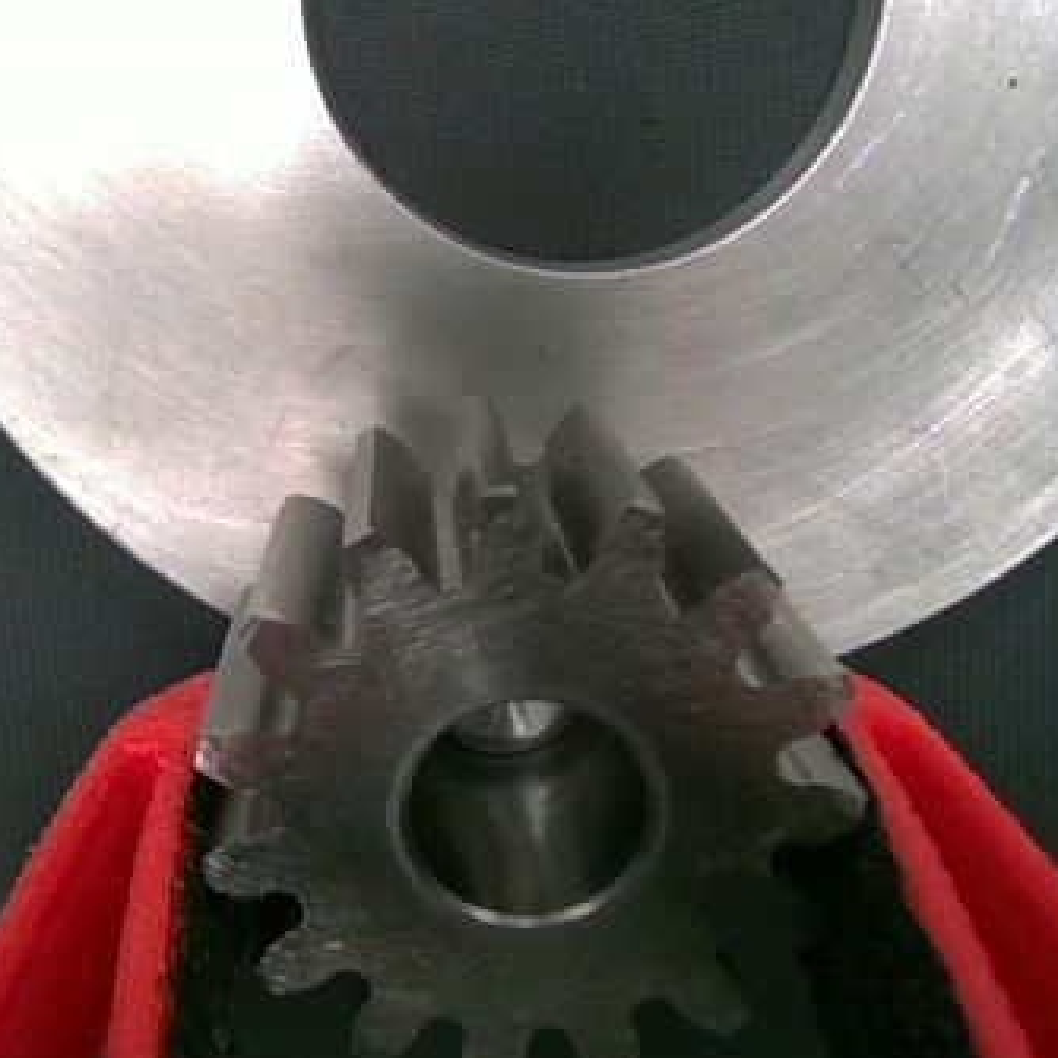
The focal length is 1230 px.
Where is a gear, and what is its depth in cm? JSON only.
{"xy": [508, 752], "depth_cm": 8.4}
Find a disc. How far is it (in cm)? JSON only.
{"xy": [1053, 191], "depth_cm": 11.1}
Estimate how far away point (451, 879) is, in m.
0.077
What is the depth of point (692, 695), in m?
0.073
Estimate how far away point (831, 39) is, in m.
0.113
